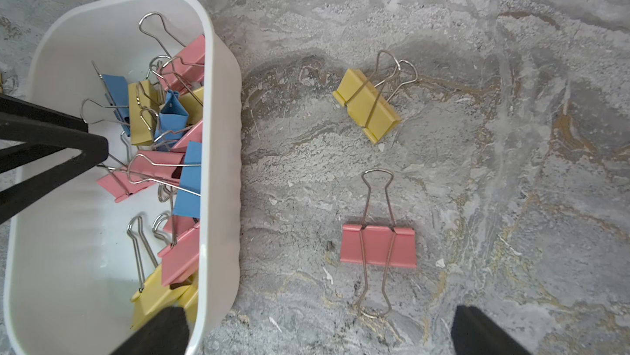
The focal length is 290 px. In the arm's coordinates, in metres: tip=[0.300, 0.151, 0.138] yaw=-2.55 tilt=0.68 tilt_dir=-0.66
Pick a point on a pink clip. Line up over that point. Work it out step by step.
Pink clip: pixel (378, 246)
Where the gripper would land: (363, 263)
Gap right in the image ≈ 0.009 m
Gap up in the image ≈ 0.011 m
Image right, in the arm's axes = (cos(yaw), sin(yaw)) = (cos(-2.55), sin(-2.55)) = (-0.830, -0.558)
Image up, in the arm's axes = (-sin(yaw), cos(yaw)) = (0.558, -0.830)
Move = gap right · image right + gap up · image up = 0.009 · (-0.830, -0.558) + 0.011 · (0.558, -0.830) = (-0.001, -0.014) m
Goal = tip + move = (0.300, 0.151) + (-0.001, -0.014) = (0.299, 0.137) m
Distance to move = √((-0.001)² + (-0.014)²) = 0.014 m
Lined up before moving (within 0.02 m)? 0.014 < 0.02, so yes
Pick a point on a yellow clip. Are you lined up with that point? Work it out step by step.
Yellow clip: pixel (366, 104)
Where the gripper would land: (363, 263)
Gap right in the image ≈ 0.004 m
Gap up in the image ≈ 0.105 m
Image right, in the arm's axes = (cos(yaw), sin(yaw)) = (cos(-2.55), sin(-2.55)) = (-0.830, -0.558)
Image up, in the arm's axes = (-sin(yaw), cos(yaw)) = (0.558, -0.830)
Move = gap right · image right + gap up · image up = 0.004 · (-0.830, -0.558) + 0.105 · (0.558, -0.830) = (0.055, -0.089) m
Goal = tip + move = (0.300, 0.151) + (0.055, -0.089) = (0.355, 0.062) m
Distance to move = √(0.055² + (-0.089)²) = 0.105 m
Lined up (within 0.02 m)? 0.105 ≥ 0.02, so no
